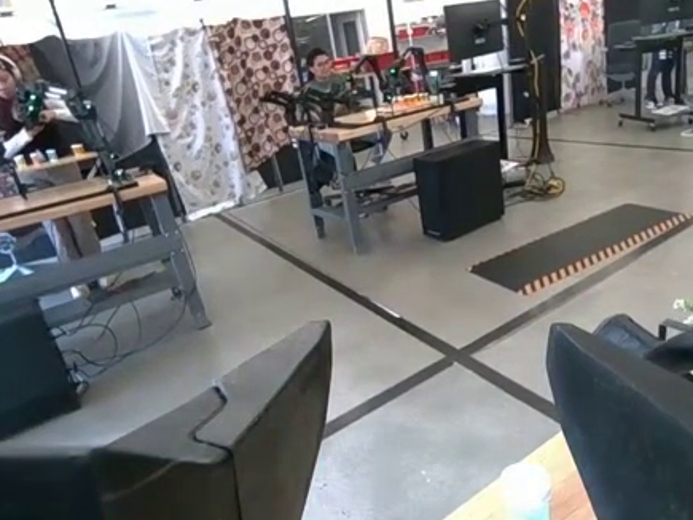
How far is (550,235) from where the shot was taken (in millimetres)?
3160

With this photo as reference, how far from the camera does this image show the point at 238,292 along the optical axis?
3.267 metres

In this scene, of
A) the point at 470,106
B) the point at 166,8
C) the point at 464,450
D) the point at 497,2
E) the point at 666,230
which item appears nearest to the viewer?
the point at 464,450

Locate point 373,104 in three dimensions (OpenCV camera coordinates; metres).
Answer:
(0.205, -1.133, 3.760)

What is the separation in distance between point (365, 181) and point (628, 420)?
11.881 ft

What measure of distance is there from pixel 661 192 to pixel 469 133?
4.995 feet

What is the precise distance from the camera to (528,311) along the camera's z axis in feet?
7.800

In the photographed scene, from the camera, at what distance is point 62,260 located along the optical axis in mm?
2829

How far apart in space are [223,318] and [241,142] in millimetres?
2463

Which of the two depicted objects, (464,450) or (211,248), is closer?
(464,450)

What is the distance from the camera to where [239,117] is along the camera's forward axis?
16.012 ft

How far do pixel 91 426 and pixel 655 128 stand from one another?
541.4 centimetres

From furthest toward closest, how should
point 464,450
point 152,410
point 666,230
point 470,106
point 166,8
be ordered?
point 166,8
point 470,106
point 666,230
point 152,410
point 464,450

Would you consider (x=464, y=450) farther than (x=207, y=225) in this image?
No

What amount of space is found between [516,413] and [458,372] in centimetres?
34.7

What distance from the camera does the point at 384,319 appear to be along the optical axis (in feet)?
8.501

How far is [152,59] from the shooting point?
4468mm

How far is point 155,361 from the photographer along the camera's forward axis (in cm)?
264.6

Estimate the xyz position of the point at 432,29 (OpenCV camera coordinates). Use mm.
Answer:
(775, -2064, 4547)

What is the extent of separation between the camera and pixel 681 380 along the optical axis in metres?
0.073

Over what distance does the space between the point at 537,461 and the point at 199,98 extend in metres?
4.831

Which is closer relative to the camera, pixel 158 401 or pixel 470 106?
pixel 158 401

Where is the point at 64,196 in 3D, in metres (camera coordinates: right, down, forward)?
(-1.286, -0.290, 2.510)
